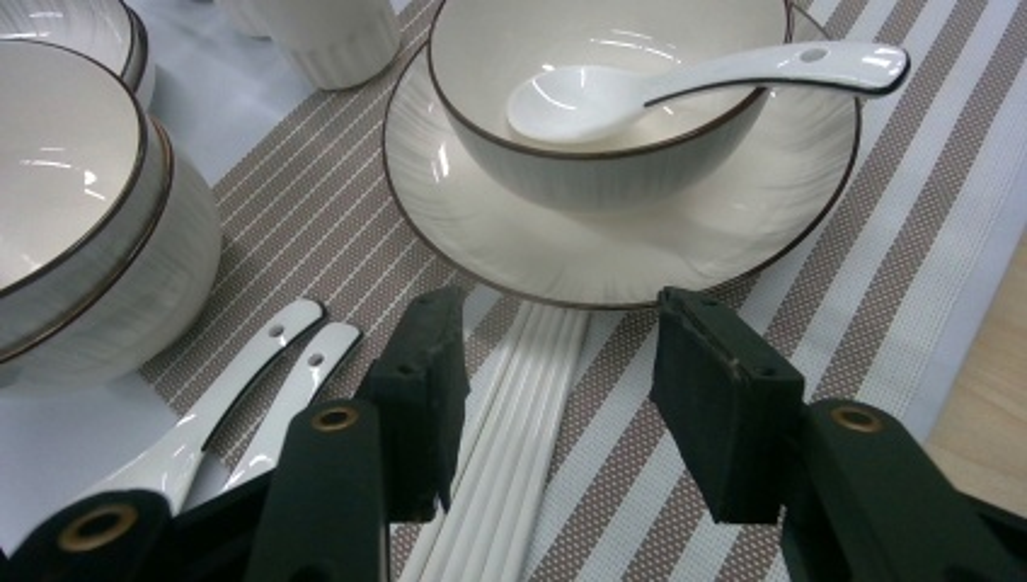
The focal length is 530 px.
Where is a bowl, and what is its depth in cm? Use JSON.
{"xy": [107, 217], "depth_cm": 15.5}
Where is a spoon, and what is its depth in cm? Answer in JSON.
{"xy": [575, 103], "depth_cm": 20.7}
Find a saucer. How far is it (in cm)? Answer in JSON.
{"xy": [567, 260], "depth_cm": 20.5}
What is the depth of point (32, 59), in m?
0.19
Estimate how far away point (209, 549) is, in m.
0.06
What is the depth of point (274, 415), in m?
0.19
